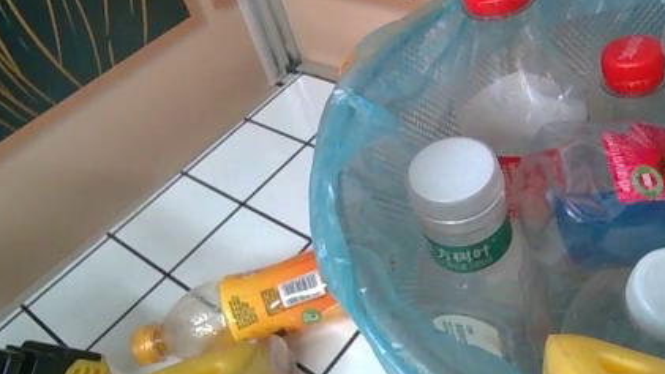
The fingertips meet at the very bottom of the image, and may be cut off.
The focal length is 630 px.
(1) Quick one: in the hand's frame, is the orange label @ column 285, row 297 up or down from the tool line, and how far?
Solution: Down 24.4 cm
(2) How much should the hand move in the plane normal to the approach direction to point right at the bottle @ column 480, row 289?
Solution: Right 3.7 cm, down 10.9 cm
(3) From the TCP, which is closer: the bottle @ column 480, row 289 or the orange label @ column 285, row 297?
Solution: The bottle
